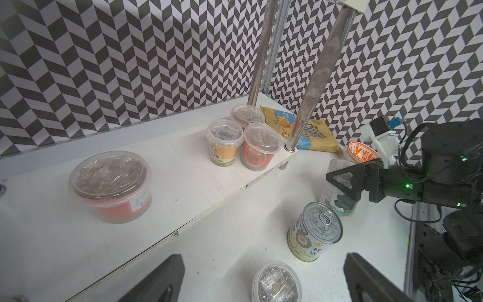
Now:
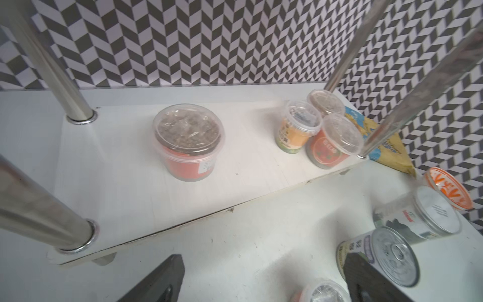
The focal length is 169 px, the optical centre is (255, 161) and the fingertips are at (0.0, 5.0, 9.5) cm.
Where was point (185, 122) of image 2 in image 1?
[106, 170]
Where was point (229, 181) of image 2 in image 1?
[169, 209]
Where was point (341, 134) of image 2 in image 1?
[261, 139]
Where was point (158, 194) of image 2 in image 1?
[94, 244]
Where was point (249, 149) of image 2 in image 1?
[186, 174]
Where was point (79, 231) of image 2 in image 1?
out of view
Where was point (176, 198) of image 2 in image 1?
[114, 242]
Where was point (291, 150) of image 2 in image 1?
[225, 163]
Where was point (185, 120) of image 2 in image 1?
[105, 168]
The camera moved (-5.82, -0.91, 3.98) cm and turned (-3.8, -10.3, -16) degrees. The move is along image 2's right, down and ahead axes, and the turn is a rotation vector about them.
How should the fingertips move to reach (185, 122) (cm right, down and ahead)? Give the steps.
Match in image 1: (106, 170)
Lens distortion: small
Without the rotation = (106, 170) rotated by (3.8, 10.3, 16) degrees = (156, 126)
Disparity in x = 156 - 185 = -29 px
Pixels from centre = 156 - 255 = -99 px
Depth = (focal length * move right - pixels from centre * move ahead) / disparity = (169 * (-5.82) - (-99) * 3.98) / (-29) = (-983.58 - (-394.02)) / (-29) = -589.56 / (-29) = 20.3 cm
Right of the camera: about -8.4 cm
Down from the camera: about -4.3 cm
From the fingertips = (right, down, depth) - fingertips = (-8.4, -4.3, 20.3) - (0.0, 5.0, 9.5) = (-8.4, -9.3, 10.8) cm
Between the fingers? no
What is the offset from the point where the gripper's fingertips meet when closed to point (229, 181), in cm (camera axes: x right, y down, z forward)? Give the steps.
Match in image 1: (169, 209)
Lens distortion: small
Without the rotation = (169, 209) rotated by (3.8, 10.3, 16) degrees = (198, 175)
Disparity in x = 198 - 229 = -31 px
Pixels from centre = 198 - 255 = -57 px
Depth = (focal length * move right - pixels from centre * move ahead) / disparity = (169 * (-5.82) - (-57) * 3.98) / (-31) = (-983.58 - (-226.86)) / (-31) = -756.72 / (-31) = 24.4 cm
Right of the camera = (x - centre x) * depth / focal length = (229 - 255) * 24.4 / 169 = -3.8 cm
Down from the camera = (y - centre y) * depth / focal length = (181 - 161) * 24.4 / 169 = 2.9 cm
From the fingertips = (right, down, depth) - fingertips = (-3.8, 2.9, 24.4) - (0.0, 5.0, 9.5) = (-3.8, -2.1, 14.9) cm
Between the fingers? no
